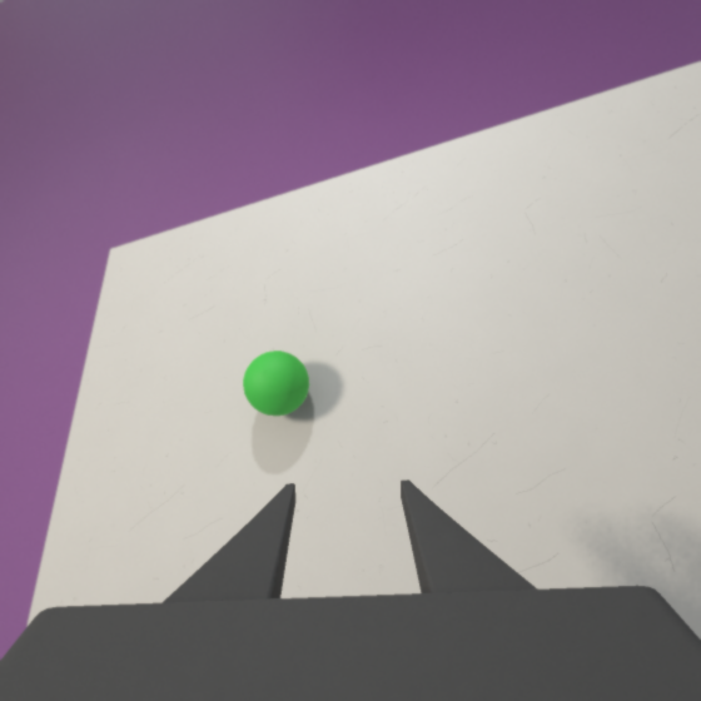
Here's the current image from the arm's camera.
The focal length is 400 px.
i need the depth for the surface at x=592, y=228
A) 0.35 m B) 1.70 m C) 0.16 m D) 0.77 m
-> A
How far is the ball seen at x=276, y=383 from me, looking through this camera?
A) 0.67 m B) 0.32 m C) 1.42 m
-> B
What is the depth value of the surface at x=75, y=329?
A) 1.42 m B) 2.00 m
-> A
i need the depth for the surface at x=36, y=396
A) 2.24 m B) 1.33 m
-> B
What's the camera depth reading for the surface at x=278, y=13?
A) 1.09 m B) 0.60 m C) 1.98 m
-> C
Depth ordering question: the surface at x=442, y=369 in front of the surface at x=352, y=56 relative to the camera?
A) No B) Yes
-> B
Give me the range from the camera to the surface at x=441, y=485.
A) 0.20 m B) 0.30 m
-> B
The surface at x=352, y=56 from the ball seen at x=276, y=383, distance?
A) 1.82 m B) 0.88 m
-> A
